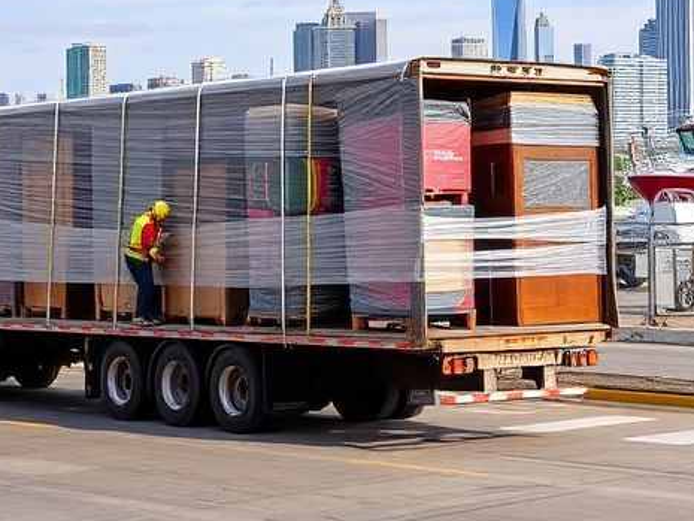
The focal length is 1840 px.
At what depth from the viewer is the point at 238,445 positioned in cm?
1707

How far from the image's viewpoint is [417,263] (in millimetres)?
16067

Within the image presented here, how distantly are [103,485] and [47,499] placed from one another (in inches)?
29.3

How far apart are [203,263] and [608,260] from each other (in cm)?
398

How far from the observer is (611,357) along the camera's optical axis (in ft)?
91.5

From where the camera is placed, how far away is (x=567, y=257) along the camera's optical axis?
57.5 ft

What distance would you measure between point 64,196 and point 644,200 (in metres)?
38.7

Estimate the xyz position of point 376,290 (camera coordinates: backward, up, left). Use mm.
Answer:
(-16541, -267, -268)

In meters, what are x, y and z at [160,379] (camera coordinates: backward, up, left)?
(-18.87, -1.22, 1.91)

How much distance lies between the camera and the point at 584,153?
1769 centimetres

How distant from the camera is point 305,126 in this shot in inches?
674

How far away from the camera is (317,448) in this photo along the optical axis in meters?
16.9

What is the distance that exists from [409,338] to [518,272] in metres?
1.54

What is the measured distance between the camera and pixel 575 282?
1768 cm

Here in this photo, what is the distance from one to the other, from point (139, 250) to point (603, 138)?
4740 mm

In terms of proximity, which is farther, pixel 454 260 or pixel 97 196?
pixel 97 196

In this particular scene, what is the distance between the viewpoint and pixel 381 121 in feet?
53.8

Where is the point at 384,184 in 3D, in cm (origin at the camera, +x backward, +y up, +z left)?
(-1646, 68, -33)

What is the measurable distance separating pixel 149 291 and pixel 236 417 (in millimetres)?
1720

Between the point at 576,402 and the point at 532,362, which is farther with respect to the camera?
the point at 576,402
